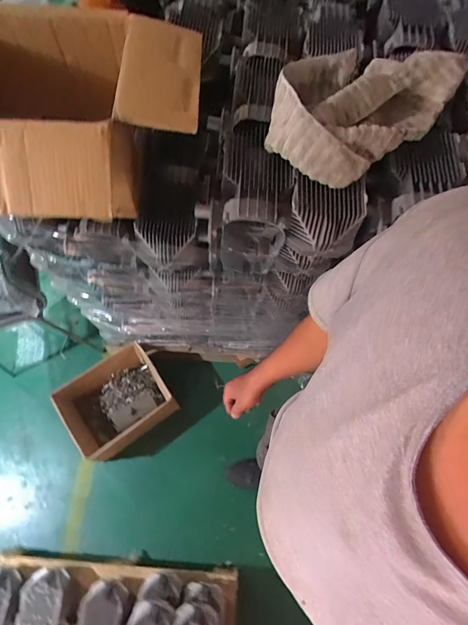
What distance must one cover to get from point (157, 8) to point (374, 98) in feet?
1.947

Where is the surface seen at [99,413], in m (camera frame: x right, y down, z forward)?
(-0.530, 0.405, 1.391)

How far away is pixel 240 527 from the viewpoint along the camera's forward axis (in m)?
1.282

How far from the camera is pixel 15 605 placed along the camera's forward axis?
997mm

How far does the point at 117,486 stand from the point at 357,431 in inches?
54.17

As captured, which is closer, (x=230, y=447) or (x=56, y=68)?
(x=56, y=68)

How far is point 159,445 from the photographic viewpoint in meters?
1.453

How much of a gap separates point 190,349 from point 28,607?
3.121ft

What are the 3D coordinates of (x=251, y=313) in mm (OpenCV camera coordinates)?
(49, 7, 995)

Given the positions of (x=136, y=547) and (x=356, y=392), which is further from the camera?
(x=136, y=547)

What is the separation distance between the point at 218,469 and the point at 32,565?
2.246 feet

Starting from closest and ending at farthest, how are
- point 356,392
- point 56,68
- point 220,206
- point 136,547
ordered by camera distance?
1. point 356,392
2. point 220,206
3. point 56,68
4. point 136,547

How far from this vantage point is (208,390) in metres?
1.561

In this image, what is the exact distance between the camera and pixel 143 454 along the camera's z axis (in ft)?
4.638

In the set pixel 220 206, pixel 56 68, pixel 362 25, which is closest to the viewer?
pixel 220 206

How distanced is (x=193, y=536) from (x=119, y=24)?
146.9 cm

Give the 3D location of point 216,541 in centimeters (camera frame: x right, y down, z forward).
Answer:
(-6.7, 86.1, 127.3)

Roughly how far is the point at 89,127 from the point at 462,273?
1.750ft

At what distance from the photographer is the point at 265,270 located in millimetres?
795

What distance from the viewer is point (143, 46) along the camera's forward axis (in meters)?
0.573

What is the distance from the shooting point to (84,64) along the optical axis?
711mm

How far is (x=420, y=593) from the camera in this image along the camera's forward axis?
18.3cm
